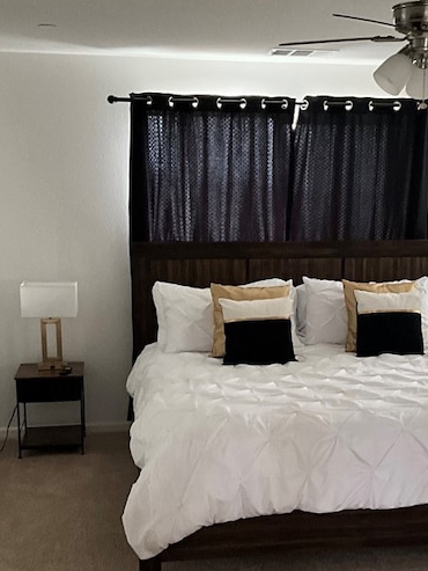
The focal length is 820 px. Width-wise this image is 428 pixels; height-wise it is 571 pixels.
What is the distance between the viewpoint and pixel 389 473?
3.39 m

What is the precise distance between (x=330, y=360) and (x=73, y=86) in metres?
2.41

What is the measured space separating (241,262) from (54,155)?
1.37 metres

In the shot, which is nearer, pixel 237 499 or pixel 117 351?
pixel 237 499

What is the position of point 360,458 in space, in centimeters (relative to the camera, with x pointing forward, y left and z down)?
(338, -61, 72)

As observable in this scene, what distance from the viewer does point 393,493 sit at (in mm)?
3389

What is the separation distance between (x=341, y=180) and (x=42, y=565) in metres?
3.21

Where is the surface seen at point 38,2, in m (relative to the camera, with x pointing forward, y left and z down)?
(3.85, 0.78, -1.26)

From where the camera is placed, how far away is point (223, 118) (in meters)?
5.47

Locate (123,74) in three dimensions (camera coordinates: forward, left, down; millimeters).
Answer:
(5433, 577, -1341)

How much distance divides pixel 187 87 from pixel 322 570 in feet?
10.7

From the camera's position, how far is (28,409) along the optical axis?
559 cm

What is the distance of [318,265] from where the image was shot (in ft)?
18.1

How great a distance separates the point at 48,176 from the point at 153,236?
77cm

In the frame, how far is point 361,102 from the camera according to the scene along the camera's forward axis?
555 centimetres

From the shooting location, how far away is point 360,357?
4767 mm

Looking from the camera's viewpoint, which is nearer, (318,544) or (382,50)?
(318,544)

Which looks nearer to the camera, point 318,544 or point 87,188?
point 318,544

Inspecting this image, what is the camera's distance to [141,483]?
11.0ft

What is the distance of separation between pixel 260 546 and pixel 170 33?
2712 millimetres

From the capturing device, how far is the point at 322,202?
18.4 ft
